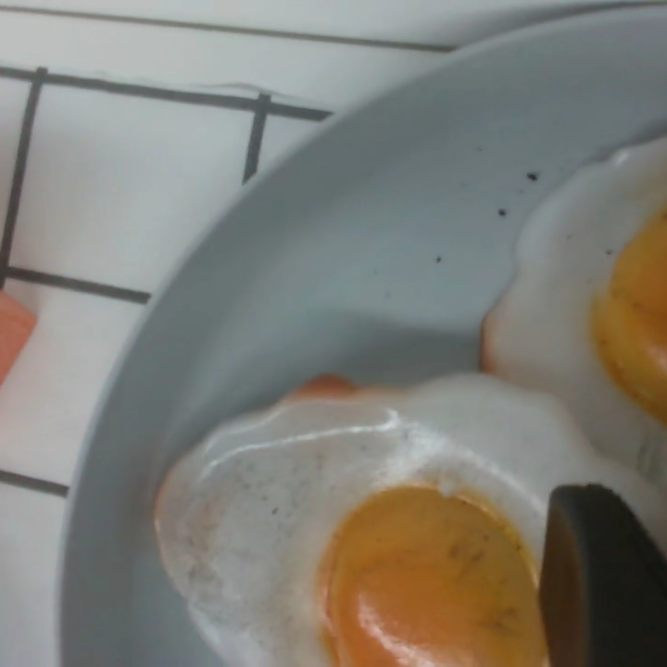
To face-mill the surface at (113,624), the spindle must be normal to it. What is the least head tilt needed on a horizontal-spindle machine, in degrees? 48
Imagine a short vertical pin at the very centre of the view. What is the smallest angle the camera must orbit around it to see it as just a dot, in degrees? 13
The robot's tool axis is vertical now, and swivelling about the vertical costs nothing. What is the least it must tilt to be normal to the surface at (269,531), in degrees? 3
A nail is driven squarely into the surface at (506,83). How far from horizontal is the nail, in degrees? 44
